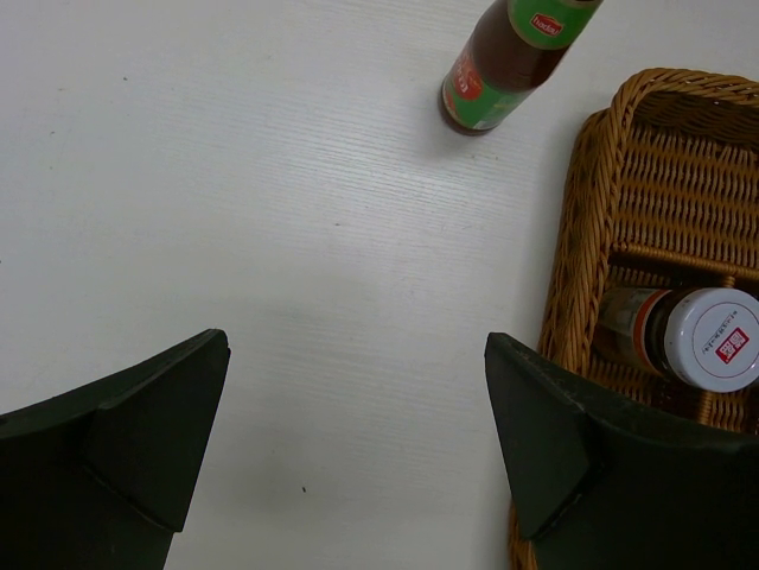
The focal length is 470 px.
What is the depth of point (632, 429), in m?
0.07
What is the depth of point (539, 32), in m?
0.22
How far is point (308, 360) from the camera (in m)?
0.35
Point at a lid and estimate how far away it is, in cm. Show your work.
Position in the image: (713, 325)
Endpoints: (711, 289), (711, 390)
Size in pixels = 390 − 289 = 101 px
Actual size ≈ 5.9 cm
Depth = focal length × actual size / size in pixels = 470 × 5.9 / 101 = 27.5 cm
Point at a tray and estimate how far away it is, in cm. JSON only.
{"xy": [659, 213], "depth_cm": 36.7}
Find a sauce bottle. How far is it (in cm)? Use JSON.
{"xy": [520, 40], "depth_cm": 23.3}
